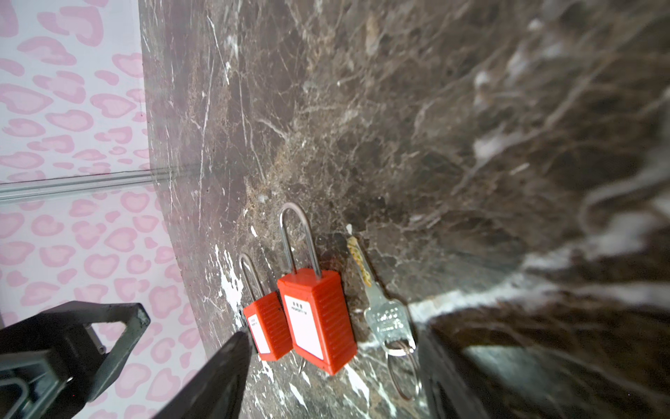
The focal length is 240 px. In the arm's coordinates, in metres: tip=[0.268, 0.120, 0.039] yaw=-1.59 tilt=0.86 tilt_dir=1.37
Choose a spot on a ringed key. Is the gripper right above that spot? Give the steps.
Ringed key: pixel (382, 311)
Spot straight below the gripper: (378, 307)
Offset right in the picture ≈ 0.003 m
Offset up in the picture ≈ 0.000 m
Picture right, in the arm's axes = (cos(yaw), sin(yaw)) = (cos(-1.59), sin(-1.59)) = (-0.019, -1.000)
Picture up, in the arm's axes = (-sin(yaw), cos(yaw)) = (1.000, -0.019)
Move = offset right × picture right + offset up × picture up = 0.003 × (-0.019, -1.000) + 0.000 × (1.000, -0.019) = (0.000, -0.003) m
New position = tip + move = (0.268, 0.120) + (0.000, -0.003) = (0.268, 0.117) m
Length of the move = √(0.000² + (-0.003)²) = 0.003 m
Lined up (within 0.02 m)? 0.003 < 0.02, so yes
